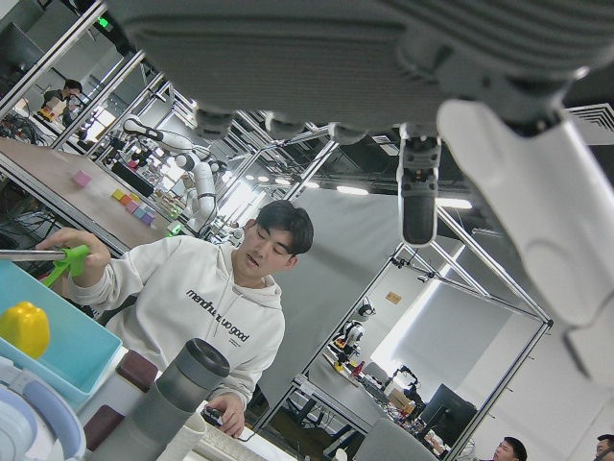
Question: Estimate the true distance between the spot at (204, 98) and the spot at (365, 259). I need it in mm. Tell me briefly.
Answer: Just about 2483 mm.

Question: What's the distance from my viewpoint to the spot at (324, 310) (mm)? Tell me briefly.
Answer: Roughly 2533 mm.

Question: The spot at (330, 71) — depth (mm)? Tell me briefly.
Answer: About 84 mm.

Question: What's the distance between the spot at (330, 71) and the spot at (67, 357) (mm)? Tell me briefly.
Answer: 818 mm

Question: Can you tell me whether the spot at (365, 259) or the spot at (204, 98) is closer to the camera? Answer in a sentence.
Answer: That's the spot at (204, 98).

